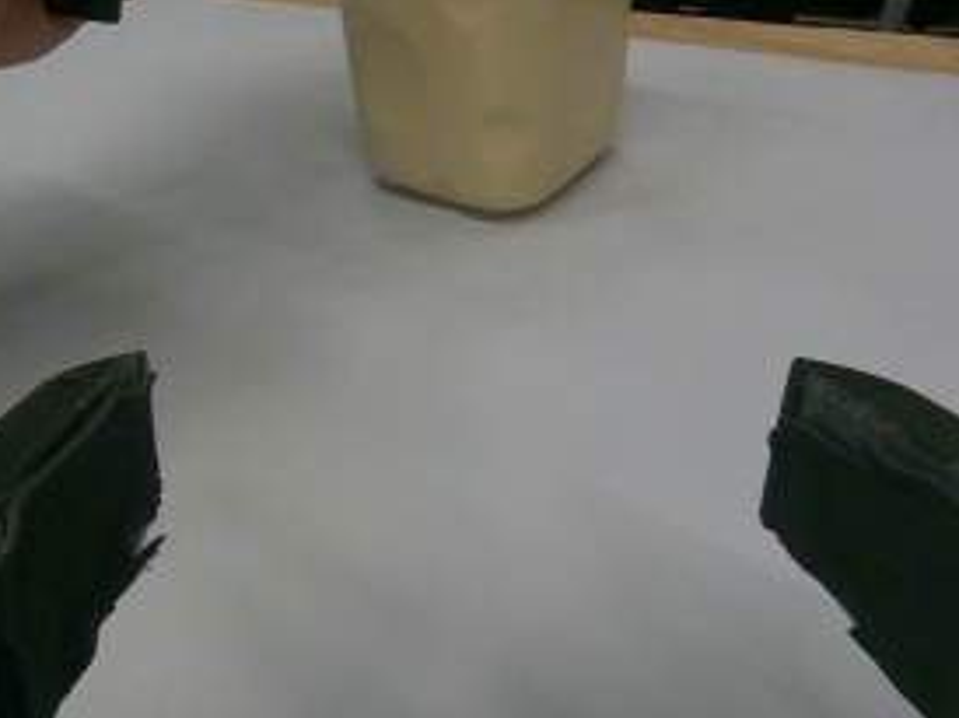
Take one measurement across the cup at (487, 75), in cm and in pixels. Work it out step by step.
Real size ≈ 9.9 cm
Edges: (351, 75), (624, 75)
Size in pixels = 624 - 351 = 273 px
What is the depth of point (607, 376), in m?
0.214
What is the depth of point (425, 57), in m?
0.247
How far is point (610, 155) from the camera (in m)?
0.305
